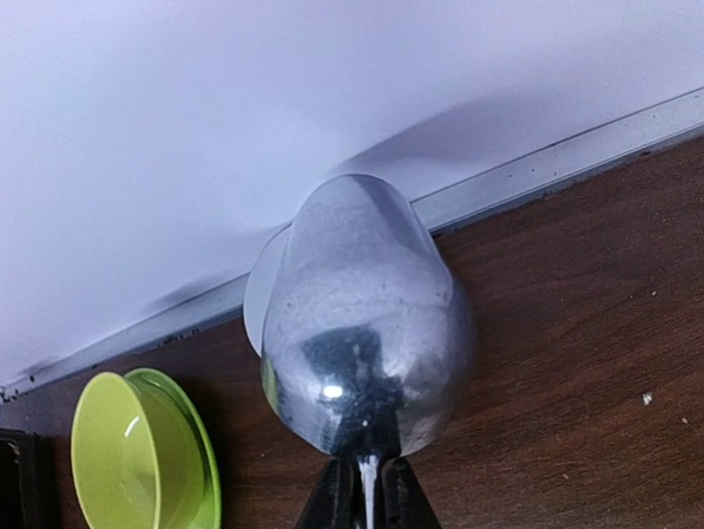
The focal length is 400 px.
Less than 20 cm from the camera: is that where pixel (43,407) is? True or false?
false

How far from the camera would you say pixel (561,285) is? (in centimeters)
15.6 cm

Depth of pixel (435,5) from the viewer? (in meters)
0.107 m

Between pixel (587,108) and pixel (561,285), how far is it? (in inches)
3.3 in

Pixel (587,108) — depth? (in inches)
6.0 in

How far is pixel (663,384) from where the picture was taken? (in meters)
0.122 m

